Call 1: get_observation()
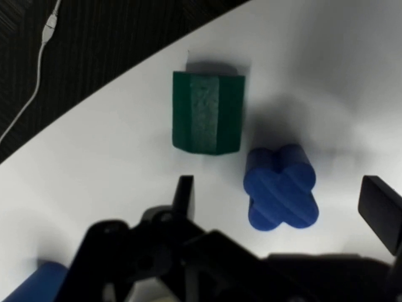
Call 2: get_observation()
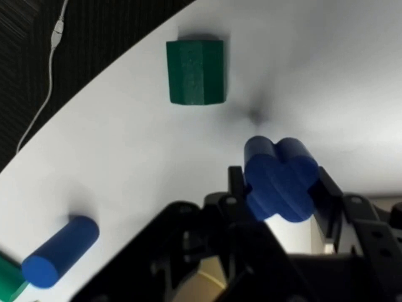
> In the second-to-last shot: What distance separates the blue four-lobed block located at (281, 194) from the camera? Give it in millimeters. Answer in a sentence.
The blue four-lobed block located at (281, 194) sits about 160 millimeters away.
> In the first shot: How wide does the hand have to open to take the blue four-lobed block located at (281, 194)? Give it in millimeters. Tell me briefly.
Maybe 36 millimeters.
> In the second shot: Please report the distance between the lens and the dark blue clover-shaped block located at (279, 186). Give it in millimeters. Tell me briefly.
Around 148 millimeters.
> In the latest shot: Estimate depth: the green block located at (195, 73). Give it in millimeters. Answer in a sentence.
I'd say 184 millimeters.
